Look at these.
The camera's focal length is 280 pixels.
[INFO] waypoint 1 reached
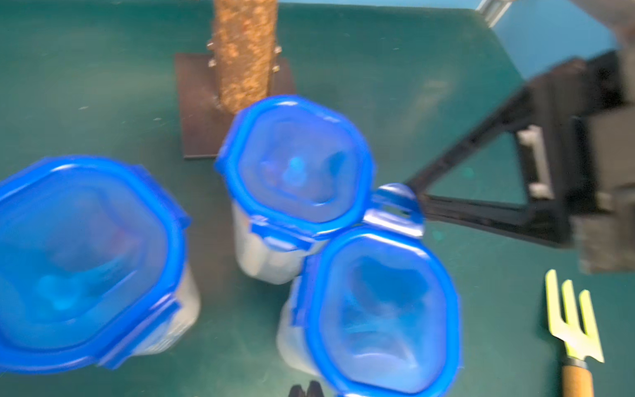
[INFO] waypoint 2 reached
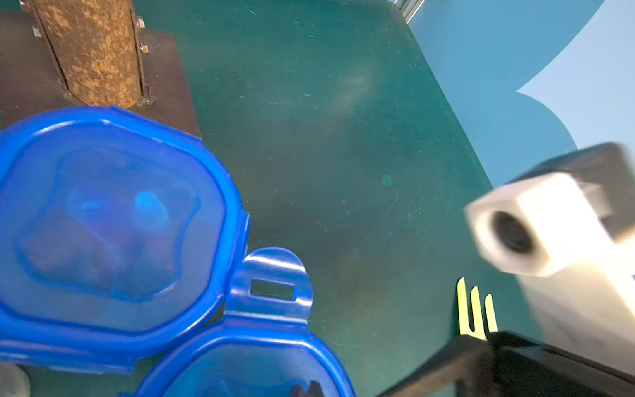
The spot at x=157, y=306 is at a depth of 0.084 m.
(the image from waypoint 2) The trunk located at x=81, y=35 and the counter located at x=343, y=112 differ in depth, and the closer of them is the trunk.
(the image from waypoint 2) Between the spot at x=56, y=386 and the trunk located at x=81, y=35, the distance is 0.211 m.
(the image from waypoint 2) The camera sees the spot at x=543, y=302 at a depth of 0.109 m.
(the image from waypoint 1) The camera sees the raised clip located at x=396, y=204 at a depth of 0.156 m.
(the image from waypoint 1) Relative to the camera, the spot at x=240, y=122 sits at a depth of 0.157 m.
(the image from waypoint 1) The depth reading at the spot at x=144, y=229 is 0.122 m.
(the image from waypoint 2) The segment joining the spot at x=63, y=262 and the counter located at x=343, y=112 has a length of 0.345 m.
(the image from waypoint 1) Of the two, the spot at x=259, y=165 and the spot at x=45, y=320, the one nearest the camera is the spot at x=45, y=320.
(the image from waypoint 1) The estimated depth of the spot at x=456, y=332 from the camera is 0.135 m.
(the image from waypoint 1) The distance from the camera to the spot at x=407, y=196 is 0.154 m.
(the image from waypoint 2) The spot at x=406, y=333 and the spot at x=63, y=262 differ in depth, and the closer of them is the spot at x=63, y=262.
